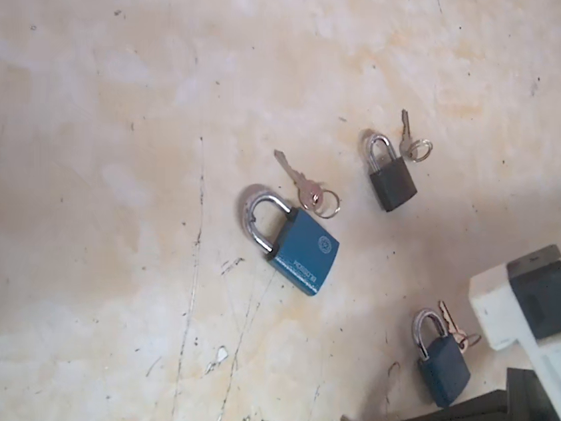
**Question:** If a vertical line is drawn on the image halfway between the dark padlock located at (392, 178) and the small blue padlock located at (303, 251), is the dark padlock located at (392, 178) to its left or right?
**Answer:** right

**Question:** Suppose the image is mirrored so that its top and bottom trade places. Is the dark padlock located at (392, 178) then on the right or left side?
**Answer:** right

